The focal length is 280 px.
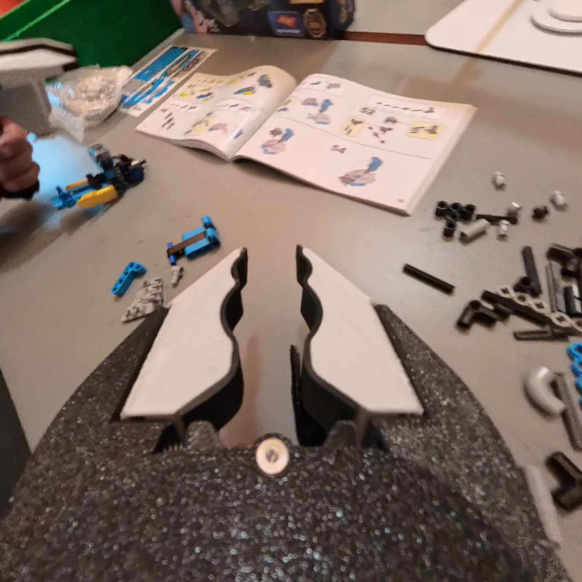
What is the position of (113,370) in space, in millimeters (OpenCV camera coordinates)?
(-46, 20, 71)

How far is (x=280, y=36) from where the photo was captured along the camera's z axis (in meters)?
0.375

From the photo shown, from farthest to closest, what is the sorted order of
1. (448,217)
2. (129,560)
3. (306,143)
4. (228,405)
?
(306,143) → (448,217) → (228,405) → (129,560)

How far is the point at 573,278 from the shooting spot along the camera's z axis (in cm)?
16.3

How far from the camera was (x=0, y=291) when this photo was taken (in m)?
0.266

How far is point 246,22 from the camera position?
385 millimetres

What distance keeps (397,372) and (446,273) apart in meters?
0.131

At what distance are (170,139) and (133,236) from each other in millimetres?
140

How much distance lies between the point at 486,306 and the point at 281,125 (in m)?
0.229

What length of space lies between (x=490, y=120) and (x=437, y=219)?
108 mm

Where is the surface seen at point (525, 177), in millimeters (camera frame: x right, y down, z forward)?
(160, -79, 197)

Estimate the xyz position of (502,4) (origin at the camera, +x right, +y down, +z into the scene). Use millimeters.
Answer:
(216, -297, 285)

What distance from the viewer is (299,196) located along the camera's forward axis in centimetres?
23.6

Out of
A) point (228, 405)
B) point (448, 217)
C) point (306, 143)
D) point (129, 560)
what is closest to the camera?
point (129, 560)

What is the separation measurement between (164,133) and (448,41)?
32.5cm

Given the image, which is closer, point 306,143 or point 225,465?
point 225,465

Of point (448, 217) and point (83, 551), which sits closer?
point (83, 551)

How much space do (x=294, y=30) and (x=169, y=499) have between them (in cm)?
49.1

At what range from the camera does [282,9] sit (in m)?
0.338

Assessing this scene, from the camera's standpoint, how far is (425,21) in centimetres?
31.1

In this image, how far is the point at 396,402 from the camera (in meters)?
0.068

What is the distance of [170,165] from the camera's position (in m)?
0.299
